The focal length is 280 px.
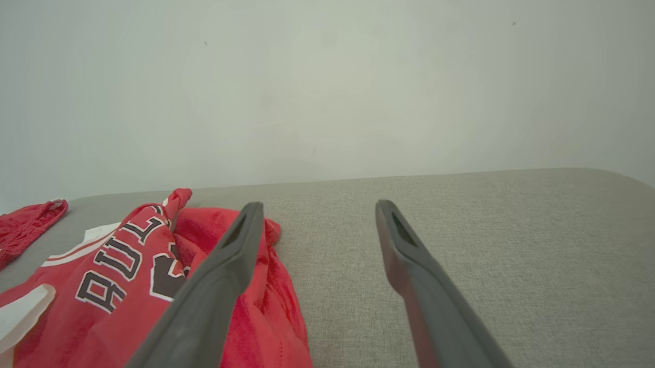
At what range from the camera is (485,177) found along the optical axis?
0.400m

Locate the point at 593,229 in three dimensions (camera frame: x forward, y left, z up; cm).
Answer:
(26.5, -26.4, -4.5)

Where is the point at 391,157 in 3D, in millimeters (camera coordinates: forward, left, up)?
(605, -138, 57)

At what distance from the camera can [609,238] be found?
25.1 cm

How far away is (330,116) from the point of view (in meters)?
0.594

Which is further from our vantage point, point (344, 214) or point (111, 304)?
point (344, 214)

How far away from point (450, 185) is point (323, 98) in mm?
318

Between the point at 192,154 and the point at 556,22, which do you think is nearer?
the point at 556,22

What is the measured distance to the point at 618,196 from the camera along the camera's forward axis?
319 mm

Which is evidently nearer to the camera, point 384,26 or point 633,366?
point 633,366

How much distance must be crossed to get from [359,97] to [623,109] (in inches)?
18.97

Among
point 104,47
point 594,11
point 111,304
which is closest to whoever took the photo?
point 111,304

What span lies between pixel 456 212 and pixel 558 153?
390 mm

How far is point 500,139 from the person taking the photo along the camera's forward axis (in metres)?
0.552

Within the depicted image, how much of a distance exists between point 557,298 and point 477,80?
0.437 m

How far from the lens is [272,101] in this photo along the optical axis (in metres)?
0.602

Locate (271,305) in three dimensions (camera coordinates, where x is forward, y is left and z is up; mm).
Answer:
(203, 41, -90)

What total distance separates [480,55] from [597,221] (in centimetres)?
35.4

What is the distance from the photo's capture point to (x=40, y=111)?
0.711 metres

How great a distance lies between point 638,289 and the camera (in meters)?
0.197

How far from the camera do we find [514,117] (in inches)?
21.04

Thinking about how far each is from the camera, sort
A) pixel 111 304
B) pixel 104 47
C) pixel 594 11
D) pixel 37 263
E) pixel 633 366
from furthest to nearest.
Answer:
pixel 104 47 > pixel 594 11 > pixel 37 263 > pixel 111 304 > pixel 633 366

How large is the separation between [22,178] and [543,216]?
4.140 feet
